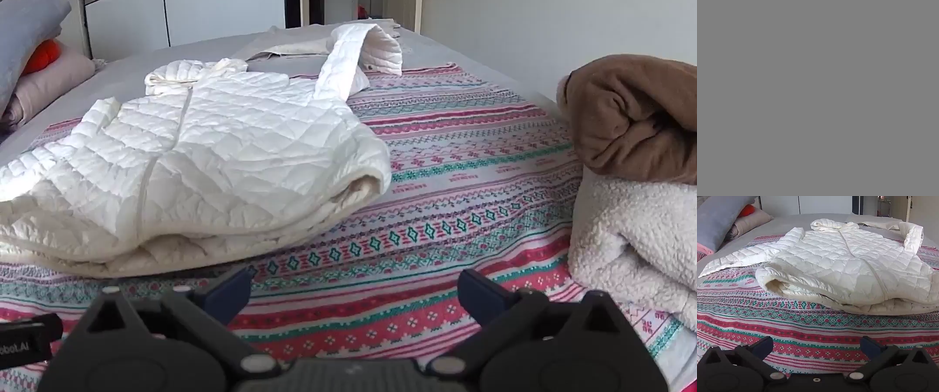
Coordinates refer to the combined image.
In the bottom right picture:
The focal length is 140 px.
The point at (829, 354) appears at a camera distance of 17.3 cm.
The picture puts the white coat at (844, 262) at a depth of 30.4 cm.
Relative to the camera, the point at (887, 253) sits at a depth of 38.6 cm.
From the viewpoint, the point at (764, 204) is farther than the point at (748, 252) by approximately 142.9 cm.
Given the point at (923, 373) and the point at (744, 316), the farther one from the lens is the point at (744, 316).
